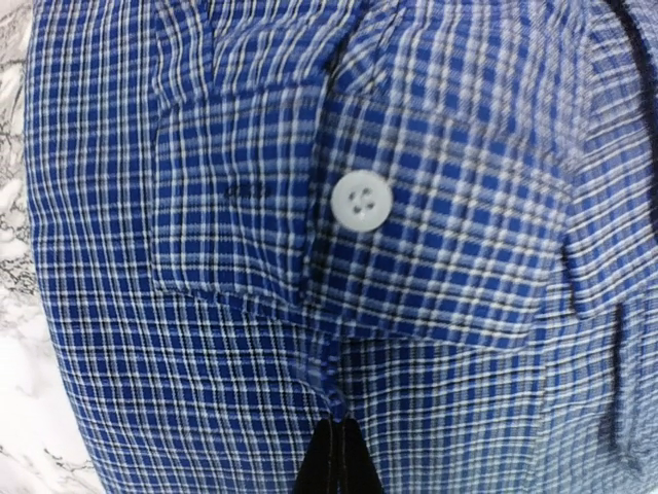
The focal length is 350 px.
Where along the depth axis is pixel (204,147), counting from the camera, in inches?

about 3.1 inches

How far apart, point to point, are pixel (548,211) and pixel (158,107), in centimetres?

about 10.6 centimetres

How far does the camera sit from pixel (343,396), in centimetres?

about 9.7 centimetres

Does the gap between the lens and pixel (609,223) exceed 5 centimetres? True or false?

true

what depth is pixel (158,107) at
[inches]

about 3.3 inches

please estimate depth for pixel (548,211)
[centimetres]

about 7.1 centimetres

